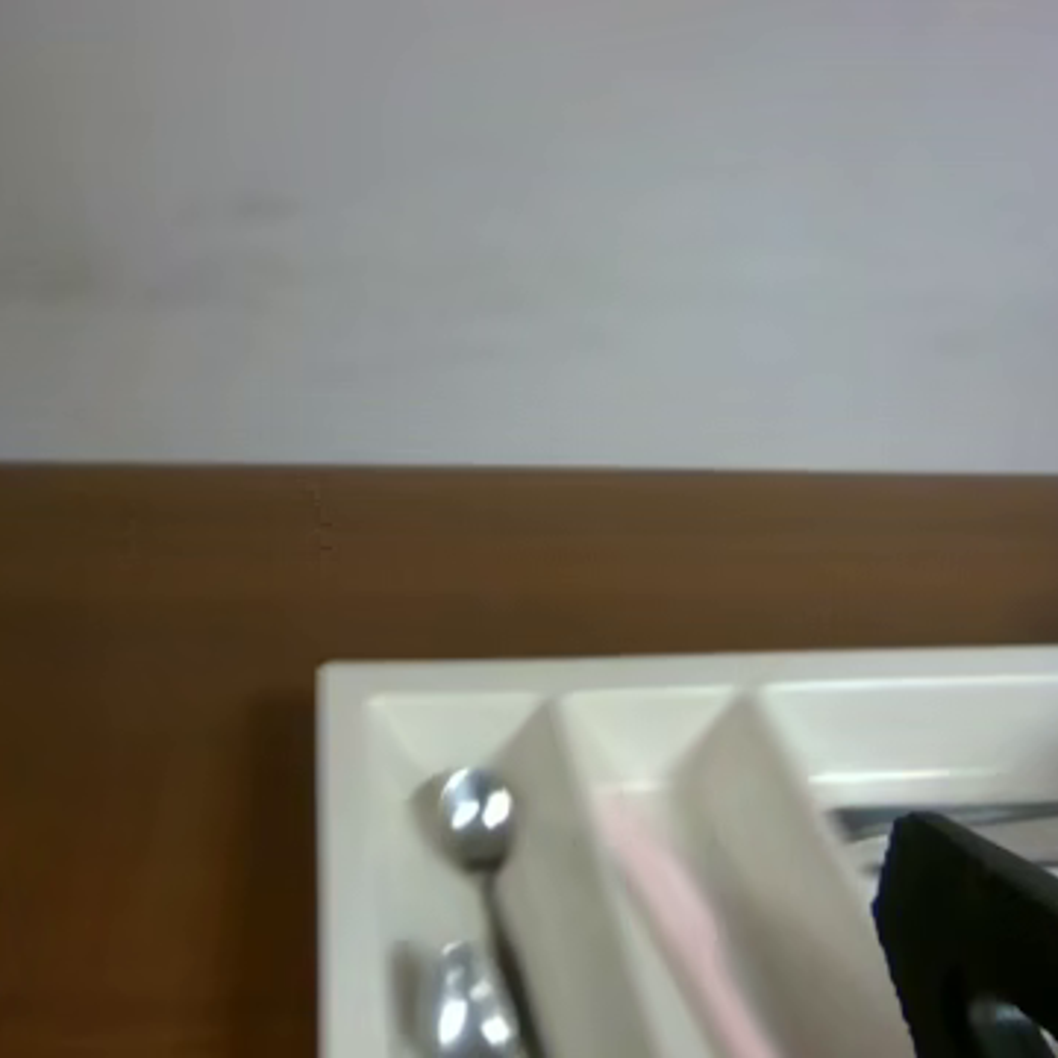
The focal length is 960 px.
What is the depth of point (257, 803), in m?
0.388
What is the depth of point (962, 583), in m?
0.556
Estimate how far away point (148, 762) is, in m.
0.404
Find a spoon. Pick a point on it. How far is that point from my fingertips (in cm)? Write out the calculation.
Where the fingertips would meet: pixel (425, 869), depth ≈ 9.5 cm
Spoon: pixel (468, 1012), depth ≈ 29.6 cm
Ahead = object depth − fingertip depth = 29.6 − 9.5 = 20.1 cm
Right of the fingertips ≈ 1.1 cm
Down from the fingertips ≈ 11.6 cm
Straight-line distance = √(ahead² + right² + down²) = √(20.1² + 1.1² + 11.6²) = 23.2 cm
